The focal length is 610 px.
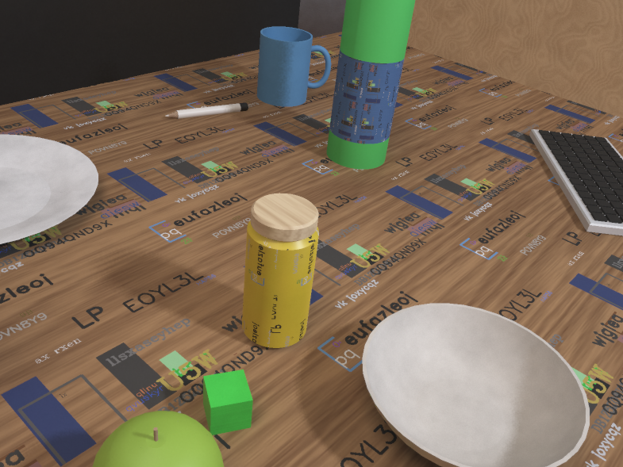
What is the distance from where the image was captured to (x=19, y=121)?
34.75 inches

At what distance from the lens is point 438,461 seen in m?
0.42

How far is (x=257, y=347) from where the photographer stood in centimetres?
55.3

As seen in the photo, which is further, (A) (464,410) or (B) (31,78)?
(B) (31,78)

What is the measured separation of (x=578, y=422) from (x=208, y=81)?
2.793 ft

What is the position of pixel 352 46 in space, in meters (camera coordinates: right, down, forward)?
(0.053, -0.242, 0.783)

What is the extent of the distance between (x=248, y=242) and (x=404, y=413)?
191 millimetres

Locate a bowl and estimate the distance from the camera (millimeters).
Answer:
[474, 389], 533 millimeters

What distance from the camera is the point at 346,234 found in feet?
2.38

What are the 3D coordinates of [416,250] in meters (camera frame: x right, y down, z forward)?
(0.123, 0.020, 0.712)

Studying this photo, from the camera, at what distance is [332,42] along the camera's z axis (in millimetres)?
1377

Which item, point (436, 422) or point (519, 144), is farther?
point (519, 144)

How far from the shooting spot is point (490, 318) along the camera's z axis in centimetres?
55.4

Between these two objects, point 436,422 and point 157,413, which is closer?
point 157,413

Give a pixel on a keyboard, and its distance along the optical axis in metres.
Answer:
(588, 178), 0.882 metres

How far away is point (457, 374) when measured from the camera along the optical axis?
1.787ft

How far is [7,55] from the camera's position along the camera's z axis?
43.40 inches

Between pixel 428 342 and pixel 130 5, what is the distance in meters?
1.01

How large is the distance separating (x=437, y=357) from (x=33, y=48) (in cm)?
97.5

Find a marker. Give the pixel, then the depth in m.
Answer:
[209, 110], 0.962 m

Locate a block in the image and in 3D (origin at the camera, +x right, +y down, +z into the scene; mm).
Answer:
[227, 402], at (-63, 127, 458)
